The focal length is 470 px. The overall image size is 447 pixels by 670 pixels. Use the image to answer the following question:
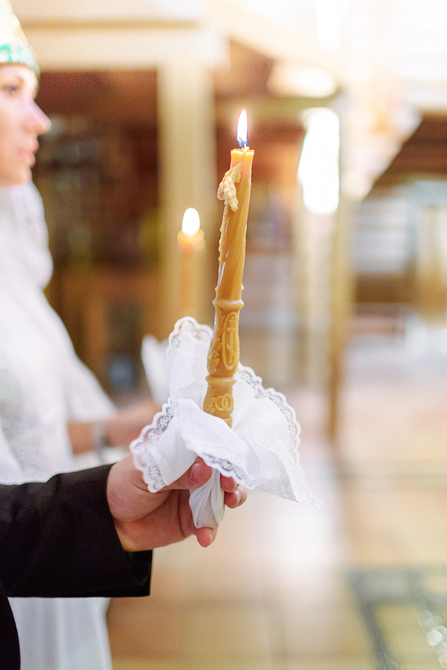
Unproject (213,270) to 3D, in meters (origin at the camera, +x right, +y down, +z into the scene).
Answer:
(-0.06, -0.43, 3.14)

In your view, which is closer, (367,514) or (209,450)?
(209,450)

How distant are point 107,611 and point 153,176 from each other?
2.44m

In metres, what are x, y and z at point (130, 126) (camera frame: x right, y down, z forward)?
(-0.49, -1.11, 2.51)

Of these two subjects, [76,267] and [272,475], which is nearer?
[272,475]

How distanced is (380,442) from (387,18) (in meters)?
1.75

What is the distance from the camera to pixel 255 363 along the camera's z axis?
335 centimetres

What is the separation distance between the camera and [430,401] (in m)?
2.88

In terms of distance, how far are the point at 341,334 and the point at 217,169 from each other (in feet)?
4.39

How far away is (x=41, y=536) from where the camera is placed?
0.45 meters

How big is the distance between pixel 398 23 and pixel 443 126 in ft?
2.47

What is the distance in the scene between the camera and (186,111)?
129 cm

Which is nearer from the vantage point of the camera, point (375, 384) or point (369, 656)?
point (369, 656)

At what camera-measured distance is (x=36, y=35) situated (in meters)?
1.08

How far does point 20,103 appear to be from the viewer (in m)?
0.56

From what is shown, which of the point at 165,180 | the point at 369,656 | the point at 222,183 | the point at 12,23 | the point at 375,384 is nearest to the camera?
the point at 222,183

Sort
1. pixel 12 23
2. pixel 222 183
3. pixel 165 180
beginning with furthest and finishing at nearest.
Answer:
pixel 165 180
pixel 12 23
pixel 222 183

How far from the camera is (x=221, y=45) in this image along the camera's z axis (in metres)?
1.30

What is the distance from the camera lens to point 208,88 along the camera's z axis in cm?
131

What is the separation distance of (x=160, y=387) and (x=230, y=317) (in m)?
0.34

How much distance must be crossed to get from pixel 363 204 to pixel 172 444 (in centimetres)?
599

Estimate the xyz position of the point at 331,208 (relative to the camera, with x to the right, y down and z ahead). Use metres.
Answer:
(0.52, -0.61, 2.30)

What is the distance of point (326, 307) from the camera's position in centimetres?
352
